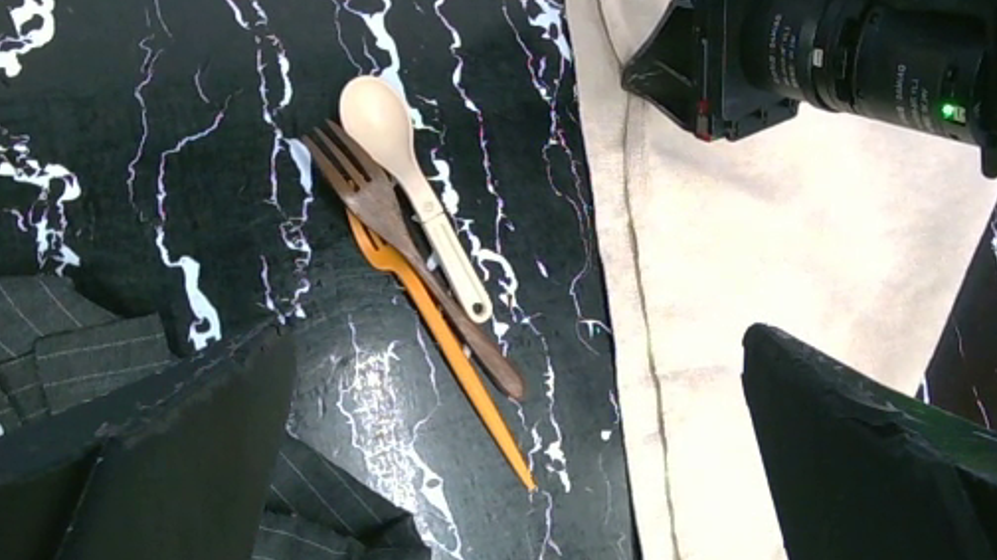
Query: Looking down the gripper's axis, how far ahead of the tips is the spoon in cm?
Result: about 20.5 centimeters
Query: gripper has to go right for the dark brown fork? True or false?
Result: false
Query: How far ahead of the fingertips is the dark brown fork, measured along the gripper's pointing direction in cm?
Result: about 16.8 centimeters
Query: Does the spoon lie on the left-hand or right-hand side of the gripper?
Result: left
